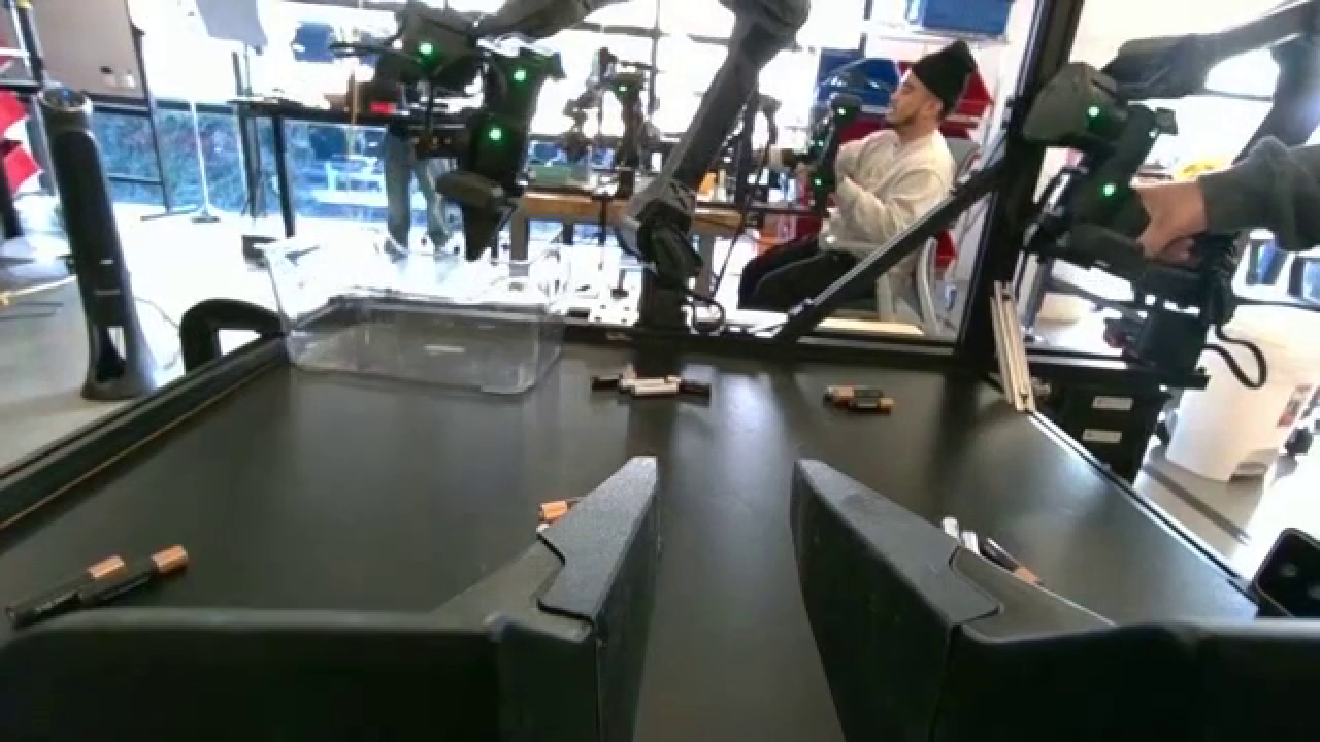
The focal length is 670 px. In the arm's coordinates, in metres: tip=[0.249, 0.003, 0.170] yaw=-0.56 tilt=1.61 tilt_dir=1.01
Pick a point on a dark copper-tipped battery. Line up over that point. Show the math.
Dark copper-tipped battery: pixel (44, 606)
Where the gripper would land: below the picture
Error right in the picture ≈ -0.304 m
Error up in the picture ≈ 0.172 m
Picture right, in the arm's axes = (cos(yaw), sin(yaw)) = (cos(-0.56), sin(-0.56)) = (0.847, -0.531)
Picture up, in the arm's axes = (-sin(yaw), cos(yaw)) = (0.531, 0.847)
Move = error right * picture right + error up * picture up = -0.304 * (0.847, -0.531) + 0.172 * (0.531, 0.847) = (-0.166, 0.307) m
Goal = tip + move = (0.249, 0.003) + (-0.166, 0.307) = (0.083, 0.310) m
Distance to move = sqrt((-0.166)^2 + 0.307^2) = 0.349 m
Lined up before moving (within 0.02 m)? 0.349 >= 0.02, so no
